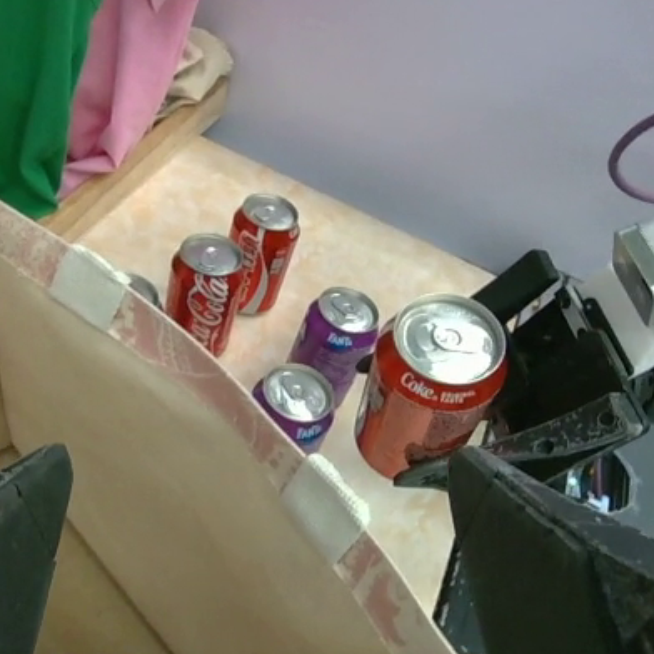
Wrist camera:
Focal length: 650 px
Question: Moving sideways at a steady speed, the red can seen at [207, 277] would exit the picture slowest by heading which way, left or right?
Answer: Right

Question: Which way should the camera pan to bring the red can seen at [207, 277] to the middle of the frame: left or right?
Answer: Left

